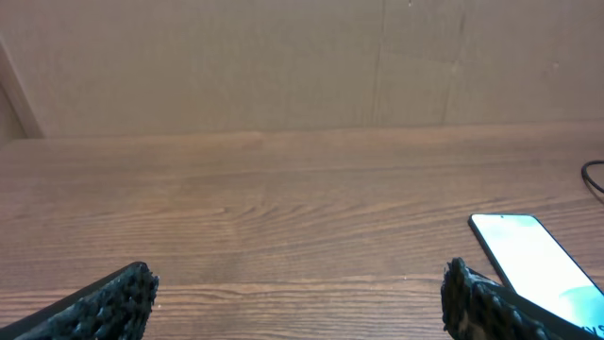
> How far do the arm's fingertips sit from the phone at pixel (538, 269)?
Options: 308 millimeters | 654 millimeters
308 millimeters
